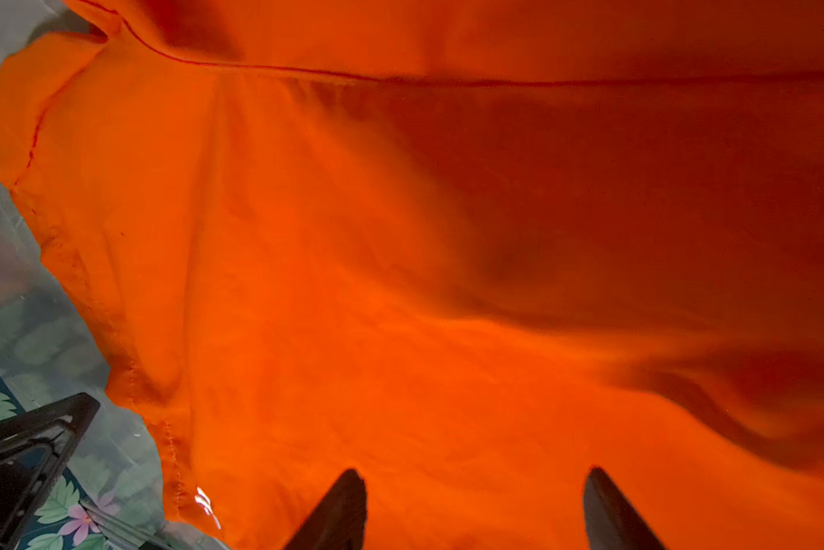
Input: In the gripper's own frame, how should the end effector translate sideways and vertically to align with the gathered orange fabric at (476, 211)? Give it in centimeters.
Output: 0.3 cm right; 5.1 cm up
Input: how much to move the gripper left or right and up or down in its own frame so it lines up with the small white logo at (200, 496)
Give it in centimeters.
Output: 19.7 cm left; 18.6 cm down
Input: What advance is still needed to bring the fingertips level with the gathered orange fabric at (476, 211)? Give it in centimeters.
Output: 4.1 cm
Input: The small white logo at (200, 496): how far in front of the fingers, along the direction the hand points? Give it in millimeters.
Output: 126 mm
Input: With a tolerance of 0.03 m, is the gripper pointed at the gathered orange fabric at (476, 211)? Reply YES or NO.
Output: NO
